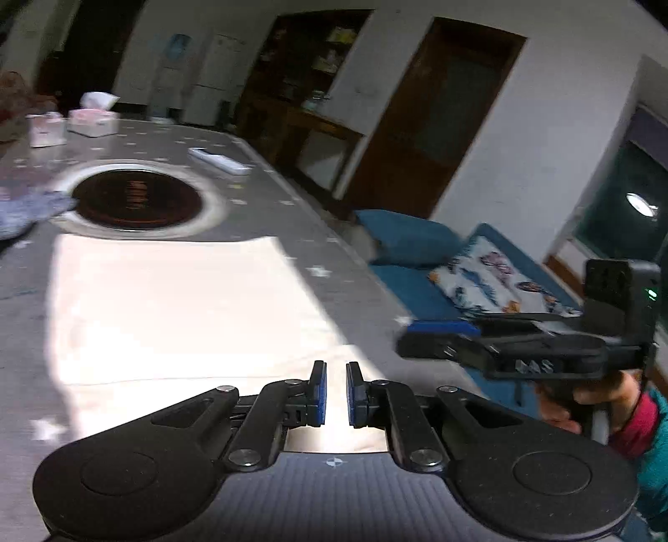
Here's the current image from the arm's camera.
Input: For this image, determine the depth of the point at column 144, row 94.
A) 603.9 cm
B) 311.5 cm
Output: B
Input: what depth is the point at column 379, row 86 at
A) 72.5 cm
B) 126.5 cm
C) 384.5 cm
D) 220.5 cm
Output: D
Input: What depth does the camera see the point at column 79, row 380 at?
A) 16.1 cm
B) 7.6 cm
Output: A
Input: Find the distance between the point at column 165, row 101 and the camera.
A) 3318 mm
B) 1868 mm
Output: A
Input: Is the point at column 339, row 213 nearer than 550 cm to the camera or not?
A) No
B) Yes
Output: B
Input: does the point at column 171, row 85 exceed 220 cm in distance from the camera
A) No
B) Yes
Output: B
